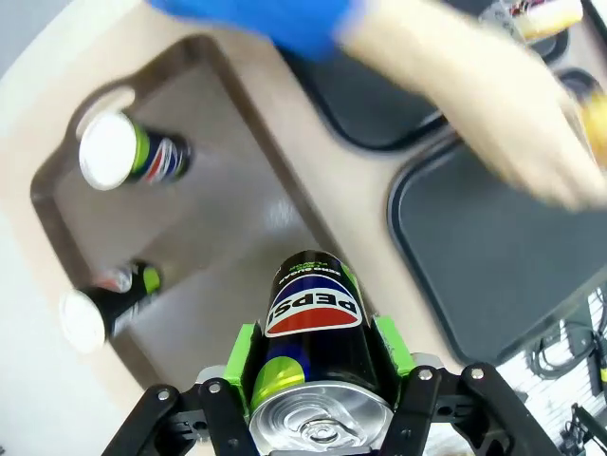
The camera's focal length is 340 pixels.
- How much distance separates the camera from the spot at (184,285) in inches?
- 13.8 in
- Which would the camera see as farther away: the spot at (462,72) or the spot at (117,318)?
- The spot at (117,318)
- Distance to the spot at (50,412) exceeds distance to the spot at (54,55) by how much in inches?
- 4.1 in
